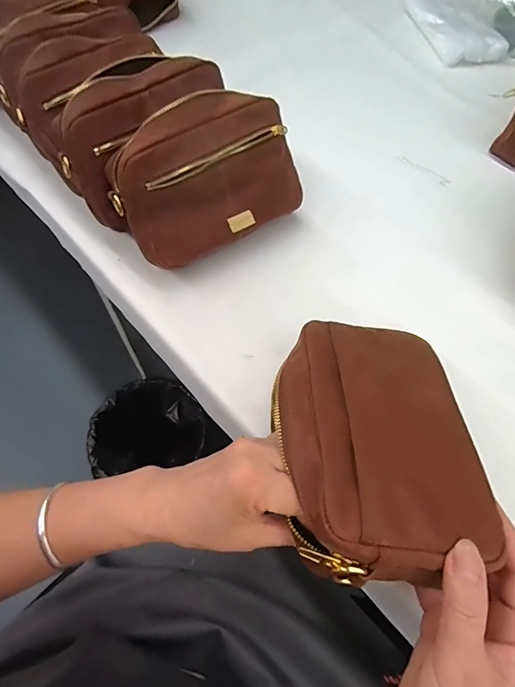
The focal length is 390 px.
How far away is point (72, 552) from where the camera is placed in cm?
26.6

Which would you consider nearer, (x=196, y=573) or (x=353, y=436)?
(x=353, y=436)

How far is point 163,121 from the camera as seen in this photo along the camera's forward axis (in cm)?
34.0

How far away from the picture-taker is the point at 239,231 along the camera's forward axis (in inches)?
16.12

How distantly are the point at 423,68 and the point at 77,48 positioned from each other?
68.2 centimetres

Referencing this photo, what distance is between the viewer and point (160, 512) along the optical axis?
0.26 metres

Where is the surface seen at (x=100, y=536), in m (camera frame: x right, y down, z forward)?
(-0.104, 0.128, 0.260)

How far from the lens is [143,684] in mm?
280

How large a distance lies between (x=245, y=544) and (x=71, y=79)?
47.6cm

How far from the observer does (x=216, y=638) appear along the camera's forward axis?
389mm

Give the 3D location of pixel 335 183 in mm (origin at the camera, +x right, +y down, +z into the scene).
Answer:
(95, -196, 481)

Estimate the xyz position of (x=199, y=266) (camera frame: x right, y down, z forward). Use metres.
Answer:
(-0.061, -0.081, 0.413)

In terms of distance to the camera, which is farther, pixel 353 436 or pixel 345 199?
pixel 345 199

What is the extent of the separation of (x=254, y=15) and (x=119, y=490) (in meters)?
0.95

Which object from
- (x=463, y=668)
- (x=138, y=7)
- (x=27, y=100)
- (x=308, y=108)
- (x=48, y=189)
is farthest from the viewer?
(x=138, y=7)

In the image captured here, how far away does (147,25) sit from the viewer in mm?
701

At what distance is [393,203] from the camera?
0.50 metres

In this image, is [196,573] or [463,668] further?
[196,573]

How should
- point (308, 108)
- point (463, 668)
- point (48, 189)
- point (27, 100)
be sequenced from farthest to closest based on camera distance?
point (308, 108) → point (48, 189) → point (27, 100) → point (463, 668)

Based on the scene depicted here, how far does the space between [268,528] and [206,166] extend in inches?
12.32

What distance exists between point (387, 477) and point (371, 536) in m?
0.04

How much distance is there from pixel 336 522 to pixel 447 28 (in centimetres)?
89.0

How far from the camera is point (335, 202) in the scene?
1.558 feet
